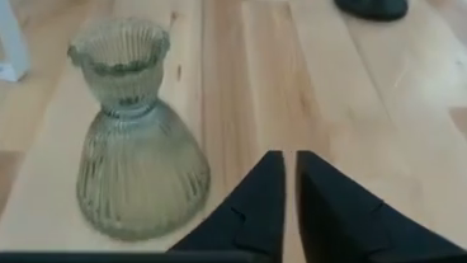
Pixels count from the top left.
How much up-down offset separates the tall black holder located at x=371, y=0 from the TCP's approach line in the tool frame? Up by 0.6 inches.
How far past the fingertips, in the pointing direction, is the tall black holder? 10.8 inches.
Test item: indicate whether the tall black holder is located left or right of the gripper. Right.
